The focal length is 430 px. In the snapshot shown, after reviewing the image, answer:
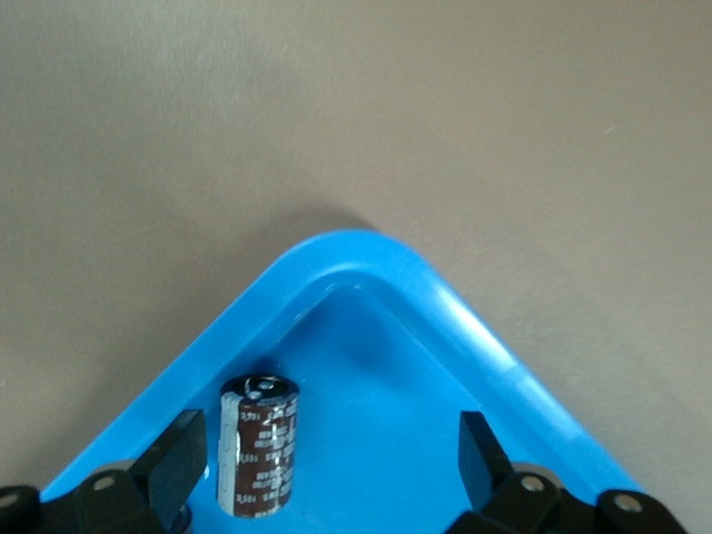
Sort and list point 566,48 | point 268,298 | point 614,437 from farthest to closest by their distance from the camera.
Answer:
point 614,437 → point 566,48 → point 268,298

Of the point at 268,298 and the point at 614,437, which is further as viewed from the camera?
the point at 614,437

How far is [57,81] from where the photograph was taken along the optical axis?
162mm

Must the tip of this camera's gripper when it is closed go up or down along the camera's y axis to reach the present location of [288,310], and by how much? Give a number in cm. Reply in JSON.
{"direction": "up", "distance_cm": 4.8}

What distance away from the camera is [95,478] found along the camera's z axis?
0.348ft

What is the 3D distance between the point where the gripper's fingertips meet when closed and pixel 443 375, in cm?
5.2

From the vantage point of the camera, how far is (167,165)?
0.168 m

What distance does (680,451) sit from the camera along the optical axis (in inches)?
7.65

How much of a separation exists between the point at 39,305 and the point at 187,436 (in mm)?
93

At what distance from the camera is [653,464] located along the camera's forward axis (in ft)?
0.639

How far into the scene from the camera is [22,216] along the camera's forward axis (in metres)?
0.169

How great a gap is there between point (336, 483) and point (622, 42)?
21.5 centimetres

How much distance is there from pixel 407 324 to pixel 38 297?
15.1 cm

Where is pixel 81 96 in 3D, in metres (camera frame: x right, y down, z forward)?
(-0.106, -0.067, 0.163)

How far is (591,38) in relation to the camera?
0.166 meters

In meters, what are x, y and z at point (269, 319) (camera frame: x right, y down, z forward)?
(-0.031, 0.016, 0.147)

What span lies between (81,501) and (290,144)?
130 millimetres

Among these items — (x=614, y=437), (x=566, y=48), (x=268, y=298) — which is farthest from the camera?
(x=614, y=437)

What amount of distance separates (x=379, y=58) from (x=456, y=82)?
0.102 ft

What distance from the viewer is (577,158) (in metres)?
0.173

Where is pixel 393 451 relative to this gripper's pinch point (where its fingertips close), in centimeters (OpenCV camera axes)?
(2.5, 1.5, 2.2)

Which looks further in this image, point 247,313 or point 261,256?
point 261,256

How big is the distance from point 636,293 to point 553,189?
0.058 metres

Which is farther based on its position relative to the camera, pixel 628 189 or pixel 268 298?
pixel 628 189

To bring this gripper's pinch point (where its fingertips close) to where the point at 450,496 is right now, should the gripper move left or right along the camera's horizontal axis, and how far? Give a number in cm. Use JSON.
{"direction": "right", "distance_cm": 5.0}

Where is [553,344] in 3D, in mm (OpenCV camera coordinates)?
(83, 31, 184)

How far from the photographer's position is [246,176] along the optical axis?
16.9 cm
